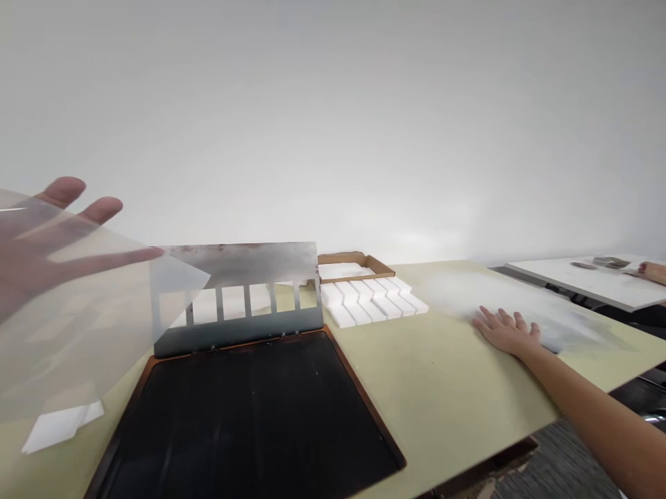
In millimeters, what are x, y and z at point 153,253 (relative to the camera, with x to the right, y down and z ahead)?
(-159, 5, 196)

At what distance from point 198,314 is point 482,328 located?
604mm

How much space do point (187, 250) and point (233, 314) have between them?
0.170 metres

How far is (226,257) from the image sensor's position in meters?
0.402

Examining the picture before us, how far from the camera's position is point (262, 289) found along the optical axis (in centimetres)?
52.0

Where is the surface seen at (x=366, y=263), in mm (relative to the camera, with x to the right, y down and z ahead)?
(124, 66, 810)

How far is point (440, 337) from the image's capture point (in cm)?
48.3

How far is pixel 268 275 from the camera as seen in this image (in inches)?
16.75

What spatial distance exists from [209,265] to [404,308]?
462 millimetres

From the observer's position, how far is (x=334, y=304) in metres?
0.547

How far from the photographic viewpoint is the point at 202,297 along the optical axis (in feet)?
1.267

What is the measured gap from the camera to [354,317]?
1.701ft

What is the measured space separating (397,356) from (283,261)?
32.7 centimetres

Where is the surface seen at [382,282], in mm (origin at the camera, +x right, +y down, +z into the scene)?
(141, 127, 632)

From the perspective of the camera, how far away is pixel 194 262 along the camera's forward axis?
0.385 m

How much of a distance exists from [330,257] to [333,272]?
8.9cm

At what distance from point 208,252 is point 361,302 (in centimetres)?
38.0

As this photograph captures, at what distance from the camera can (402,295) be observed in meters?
0.601
